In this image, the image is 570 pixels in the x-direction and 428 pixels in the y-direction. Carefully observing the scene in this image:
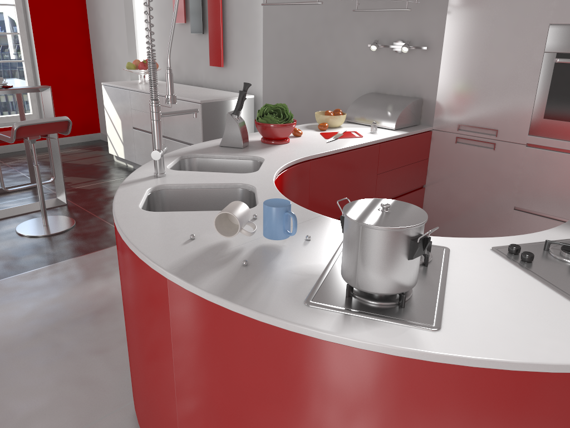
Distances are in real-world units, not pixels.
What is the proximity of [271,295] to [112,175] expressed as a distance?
14.4 ft

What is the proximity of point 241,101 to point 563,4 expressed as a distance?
175cm

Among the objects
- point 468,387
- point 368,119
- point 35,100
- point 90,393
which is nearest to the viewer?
point 468,387

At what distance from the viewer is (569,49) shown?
2597mm

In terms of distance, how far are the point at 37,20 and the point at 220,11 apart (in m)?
2.61

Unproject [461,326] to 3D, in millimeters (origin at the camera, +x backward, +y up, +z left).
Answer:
(-1048, -239, -375)

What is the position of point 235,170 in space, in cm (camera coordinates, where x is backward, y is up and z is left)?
(-244, 21, 25)

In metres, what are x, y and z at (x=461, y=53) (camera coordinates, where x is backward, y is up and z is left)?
(-3.00, 0.98, -1.07)

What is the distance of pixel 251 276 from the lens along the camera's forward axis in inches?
48.9

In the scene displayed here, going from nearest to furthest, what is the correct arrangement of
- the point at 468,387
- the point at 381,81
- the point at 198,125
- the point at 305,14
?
the point at 468,387, the point at 381,81, the point at 305,14, the point at 198,125

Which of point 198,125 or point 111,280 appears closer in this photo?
point 111,280

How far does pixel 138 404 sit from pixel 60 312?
1190 mm

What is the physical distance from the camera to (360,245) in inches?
42.1

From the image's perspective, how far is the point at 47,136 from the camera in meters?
3.83

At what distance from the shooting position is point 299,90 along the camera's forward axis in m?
4.00

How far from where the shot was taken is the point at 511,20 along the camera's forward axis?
2.76 metres

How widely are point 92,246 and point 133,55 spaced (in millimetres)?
3139

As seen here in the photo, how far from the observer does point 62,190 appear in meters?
4.24

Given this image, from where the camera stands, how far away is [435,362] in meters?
0.97

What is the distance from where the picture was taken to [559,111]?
106 inches

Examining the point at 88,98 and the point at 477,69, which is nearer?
the point at 477,69

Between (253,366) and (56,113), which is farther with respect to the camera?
(56,113)

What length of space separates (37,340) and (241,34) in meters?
3.28
